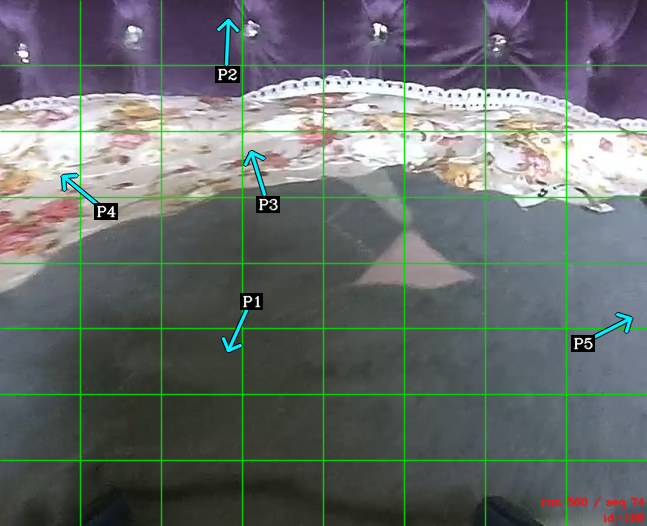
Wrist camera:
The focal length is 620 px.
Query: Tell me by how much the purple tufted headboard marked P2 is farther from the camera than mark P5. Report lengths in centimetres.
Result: 20.8 centimeters
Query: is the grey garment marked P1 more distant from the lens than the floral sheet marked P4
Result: no
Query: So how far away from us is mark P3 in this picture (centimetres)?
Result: 32.4 centimeters
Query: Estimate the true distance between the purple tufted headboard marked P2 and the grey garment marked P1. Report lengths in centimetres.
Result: 32.2 centimeters
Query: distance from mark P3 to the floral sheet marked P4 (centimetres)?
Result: 10.2 centimeters
